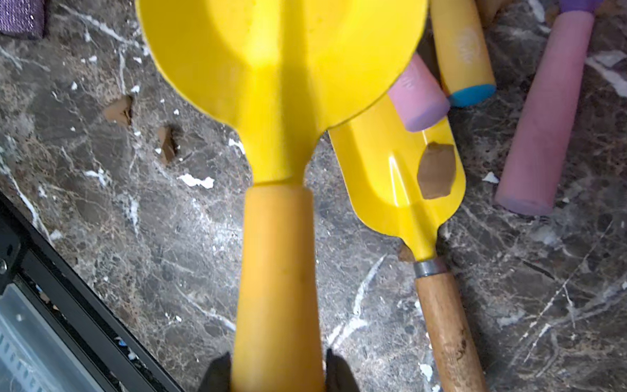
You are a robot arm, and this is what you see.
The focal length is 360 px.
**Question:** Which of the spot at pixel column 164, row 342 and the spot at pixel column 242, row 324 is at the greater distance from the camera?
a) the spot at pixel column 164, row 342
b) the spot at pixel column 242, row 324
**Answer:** a) the spot at pixel column 164, row 342

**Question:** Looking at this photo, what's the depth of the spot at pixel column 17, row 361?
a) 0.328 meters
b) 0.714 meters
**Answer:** a) 0.328 meters

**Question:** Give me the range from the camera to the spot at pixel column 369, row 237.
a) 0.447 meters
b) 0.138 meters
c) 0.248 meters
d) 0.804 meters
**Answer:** c) 0.248 meters

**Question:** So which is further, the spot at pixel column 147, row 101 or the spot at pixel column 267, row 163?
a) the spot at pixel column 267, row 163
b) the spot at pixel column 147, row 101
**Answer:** b) the spot at pixel column 147, row 101

